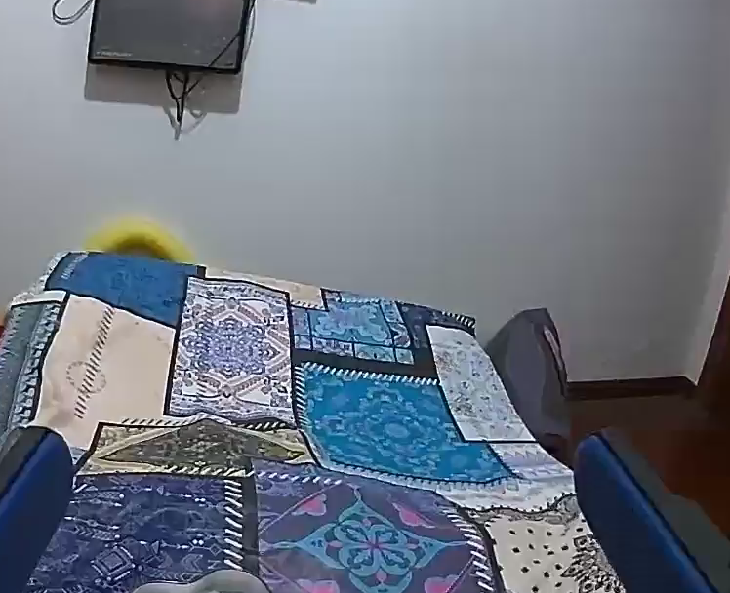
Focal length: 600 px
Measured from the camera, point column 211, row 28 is 133.8 centimeters away.
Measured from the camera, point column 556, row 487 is 62.7 centimeters away.
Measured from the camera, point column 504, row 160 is 173.2 centimeters away.
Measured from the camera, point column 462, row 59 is 159.6 centimeters away.
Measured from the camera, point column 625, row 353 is 212.5 centimeters away.
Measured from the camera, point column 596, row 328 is 204.1 centimeters away.
